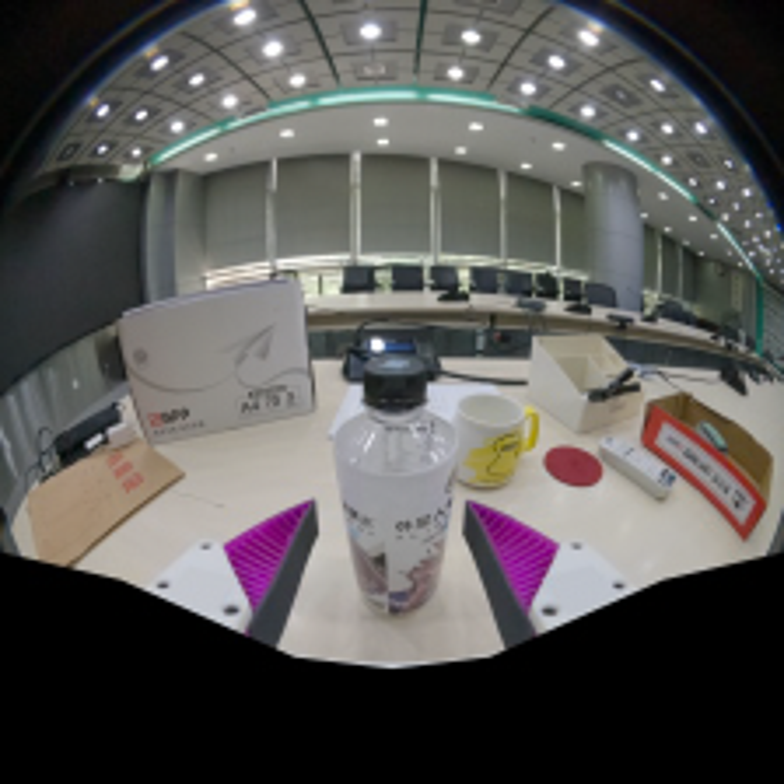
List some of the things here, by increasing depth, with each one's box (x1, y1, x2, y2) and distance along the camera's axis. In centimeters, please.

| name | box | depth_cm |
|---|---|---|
| clear plastic bottle | [332, 357, 458, 616] | 13.7 |
| white yellow mug | [455, 396, 539, 486] | 29.9 |
| red round coaster | [546, 448, 602, 486] | 34.7 |
| white cardboard box | [119, 280, 315, 444] | 40.9 |
| white open box | [528, 336, 644, 434] | 49.9 |
| white paper sheet | [329, 382, 497, 438] | 56.1 |
| black office chair | [584, 284, 616, 308] | 288.1 |
| black office chair | [340, 266, 374, 294] | 438.0 |
| black office chair | [392, 266, 424, 290] | 451.6 |
| black office chair | [430, 266, 458, 290] | 471.6 |
| black office chair | [469, 266, 500, 294] | 472.0 |
| black office chair | [504, 270, 532, 298] | 489.8 |
| black office chair | [536, 273, 560, 301] | 501.0 |
| black office chair | [564, 276, 584, 301] | 521.0 |

